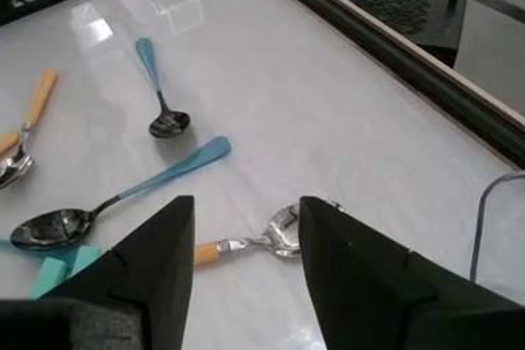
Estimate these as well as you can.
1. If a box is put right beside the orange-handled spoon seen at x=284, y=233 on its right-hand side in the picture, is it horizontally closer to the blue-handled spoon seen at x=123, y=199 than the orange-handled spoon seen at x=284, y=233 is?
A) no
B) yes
A)
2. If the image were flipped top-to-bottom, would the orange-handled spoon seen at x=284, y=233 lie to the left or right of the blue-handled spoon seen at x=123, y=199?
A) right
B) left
A)
